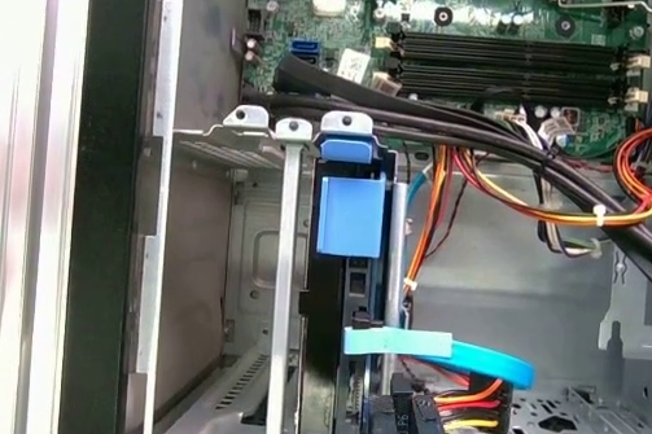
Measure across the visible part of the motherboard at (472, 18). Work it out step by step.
Physical size ≈ 24.6 cm
Opposite edges: (249, 6), (647, 29)
Size in pixels = √((647 − 249)² + (29 − 6)²) = 399 px
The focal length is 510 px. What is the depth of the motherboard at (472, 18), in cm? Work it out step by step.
Depth = focal length × physical size ÷ size in pixels = 510 × 24.6 ÷ 399 = 31.4 cm
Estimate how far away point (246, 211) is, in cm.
33.1
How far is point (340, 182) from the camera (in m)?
0.17
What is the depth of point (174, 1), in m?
0.17
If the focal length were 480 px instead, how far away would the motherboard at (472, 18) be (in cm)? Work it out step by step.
Depth = focal length × physical size ÷ size in pixels = 480 × 24.6 ÷ 399 = 29.6 cm
